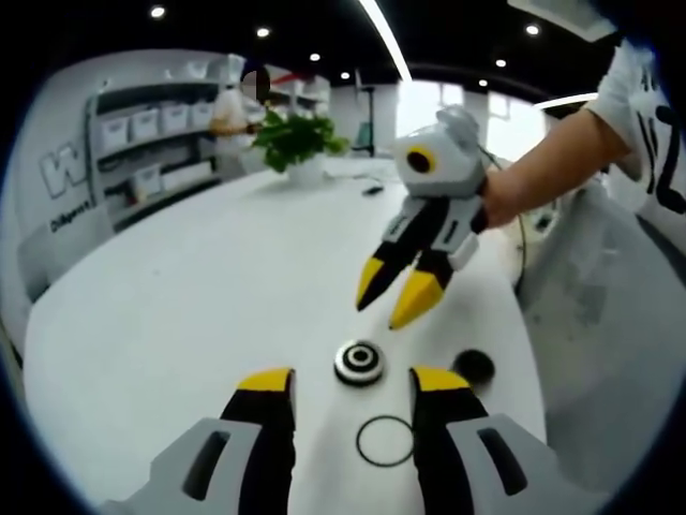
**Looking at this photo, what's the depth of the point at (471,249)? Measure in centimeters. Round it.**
I'd say 16 cm.

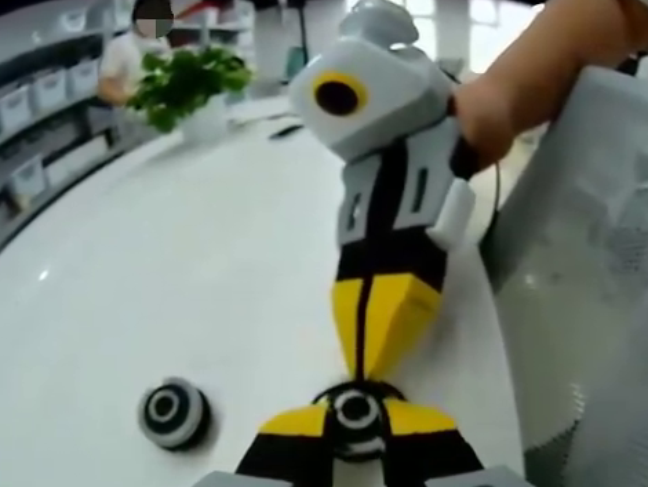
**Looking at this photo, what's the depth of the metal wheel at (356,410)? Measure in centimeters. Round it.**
I'd say 12 cm.

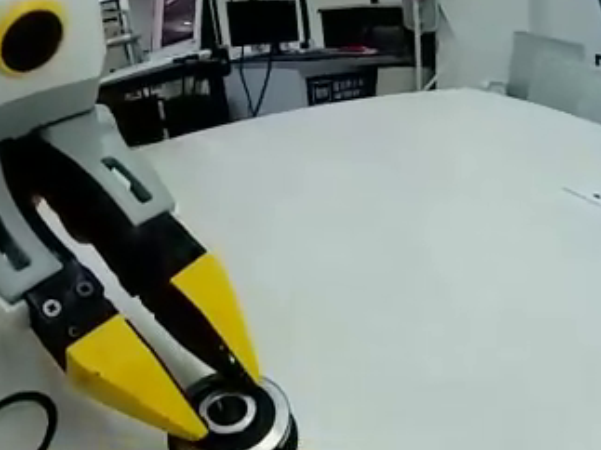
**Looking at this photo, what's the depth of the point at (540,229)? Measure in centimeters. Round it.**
I'd say 26 cm.

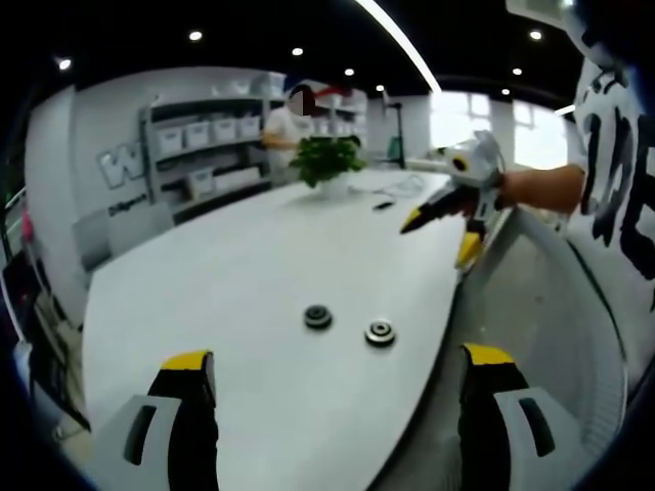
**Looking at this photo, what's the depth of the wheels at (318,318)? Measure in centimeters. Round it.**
I'd say 31 cm.

